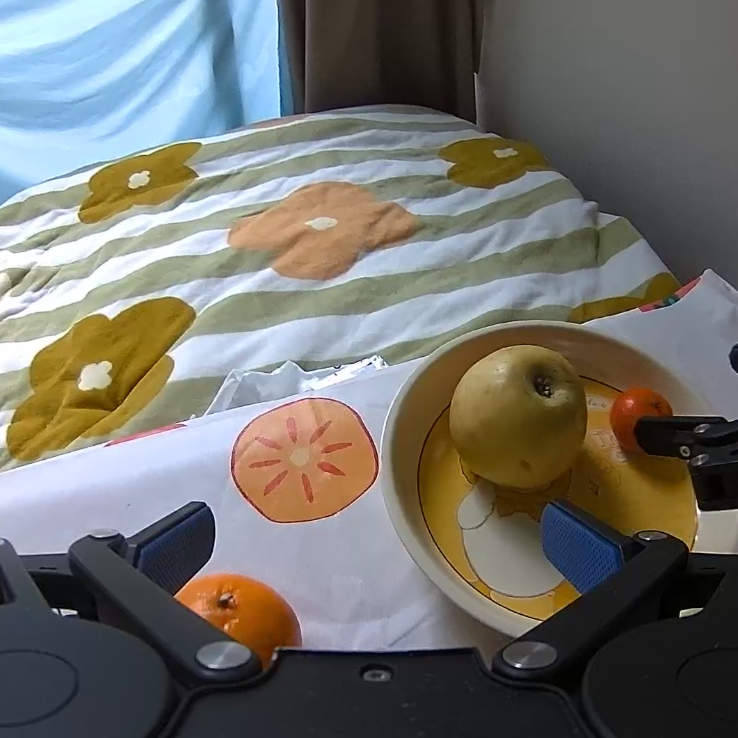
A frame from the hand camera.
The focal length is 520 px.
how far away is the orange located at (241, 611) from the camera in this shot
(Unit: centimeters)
~18.6 centimeters
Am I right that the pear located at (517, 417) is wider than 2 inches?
yes
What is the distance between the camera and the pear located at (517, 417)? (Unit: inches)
~9.1 inches
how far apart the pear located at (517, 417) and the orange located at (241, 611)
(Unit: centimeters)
~14.7 centimeters
